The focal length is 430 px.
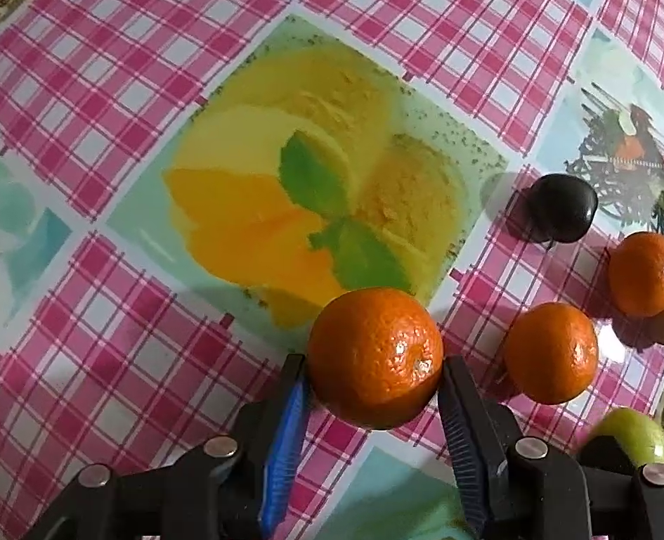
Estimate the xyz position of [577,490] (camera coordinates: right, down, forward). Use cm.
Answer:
(4.3, 4.0, 6.1)

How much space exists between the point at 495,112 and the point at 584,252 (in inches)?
2.83

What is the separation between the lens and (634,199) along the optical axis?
17.1cm

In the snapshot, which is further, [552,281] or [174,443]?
[552,281]

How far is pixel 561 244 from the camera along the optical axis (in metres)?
0.16

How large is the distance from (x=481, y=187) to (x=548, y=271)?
44 millimetres

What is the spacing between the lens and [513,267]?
0.513 feet

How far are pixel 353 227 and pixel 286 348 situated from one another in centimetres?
4.7

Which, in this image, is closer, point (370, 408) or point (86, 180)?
point (370, 408)

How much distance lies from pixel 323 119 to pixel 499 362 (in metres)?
0.11

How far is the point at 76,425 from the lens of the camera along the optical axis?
12.3 cm

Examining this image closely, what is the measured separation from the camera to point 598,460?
0.382ft

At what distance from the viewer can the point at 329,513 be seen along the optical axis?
0.13 m

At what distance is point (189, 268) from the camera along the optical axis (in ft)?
0.46

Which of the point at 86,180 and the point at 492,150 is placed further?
the point at 492,150

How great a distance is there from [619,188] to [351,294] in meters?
0.15

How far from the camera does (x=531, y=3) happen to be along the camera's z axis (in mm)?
179

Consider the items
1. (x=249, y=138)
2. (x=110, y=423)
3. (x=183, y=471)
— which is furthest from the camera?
(x=249, y=138)

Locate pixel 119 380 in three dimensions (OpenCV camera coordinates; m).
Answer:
(-0.072, 0.037, 0.130)

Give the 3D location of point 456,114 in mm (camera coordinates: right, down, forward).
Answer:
(50, -63, 162)

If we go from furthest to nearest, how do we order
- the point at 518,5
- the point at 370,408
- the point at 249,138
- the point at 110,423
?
the point at 518,5 → the point at 249,138 → the point at 110,423 → the point at 370,408

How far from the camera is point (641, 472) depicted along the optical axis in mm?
63
